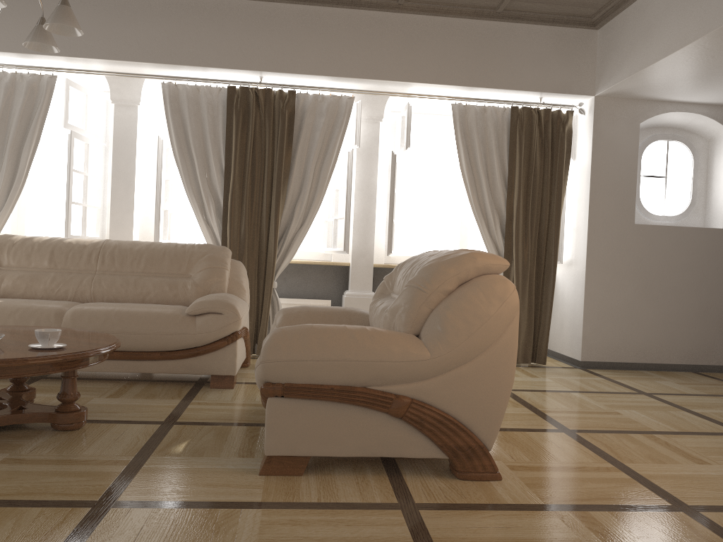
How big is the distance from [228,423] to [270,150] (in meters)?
2.68

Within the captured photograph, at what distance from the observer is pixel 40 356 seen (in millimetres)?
2480

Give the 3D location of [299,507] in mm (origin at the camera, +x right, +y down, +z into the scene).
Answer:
(-206, 786, 2083)

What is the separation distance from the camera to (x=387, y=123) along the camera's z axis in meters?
6.01

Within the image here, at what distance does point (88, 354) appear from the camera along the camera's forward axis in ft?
8.71

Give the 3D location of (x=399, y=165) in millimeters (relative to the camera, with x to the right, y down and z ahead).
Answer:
(371, -1037, 6152)

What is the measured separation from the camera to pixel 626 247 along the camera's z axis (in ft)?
17.5

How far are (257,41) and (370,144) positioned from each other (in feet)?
4.30

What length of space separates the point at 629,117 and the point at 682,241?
45.4 inches

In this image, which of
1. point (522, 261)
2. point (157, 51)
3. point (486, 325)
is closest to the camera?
point (486, 325)

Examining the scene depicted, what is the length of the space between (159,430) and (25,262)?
6.92ft

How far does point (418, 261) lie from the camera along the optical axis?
299 centimetres

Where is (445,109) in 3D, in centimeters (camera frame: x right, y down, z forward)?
(80, -154, 597)

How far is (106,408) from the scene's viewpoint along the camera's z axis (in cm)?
325

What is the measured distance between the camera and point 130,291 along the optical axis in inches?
168

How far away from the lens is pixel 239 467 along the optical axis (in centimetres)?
244

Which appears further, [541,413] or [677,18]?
[677,18]

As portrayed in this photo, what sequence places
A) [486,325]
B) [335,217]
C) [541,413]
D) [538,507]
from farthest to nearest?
1. [335,217]
2. [541,413]
3. [486,325]
4. [538,507]

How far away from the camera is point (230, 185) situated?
5.04 m

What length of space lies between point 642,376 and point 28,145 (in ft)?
17.2

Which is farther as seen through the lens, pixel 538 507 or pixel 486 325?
pixel 486 325

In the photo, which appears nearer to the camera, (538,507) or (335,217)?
(538,507)

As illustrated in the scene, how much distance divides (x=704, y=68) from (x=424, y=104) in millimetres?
2309
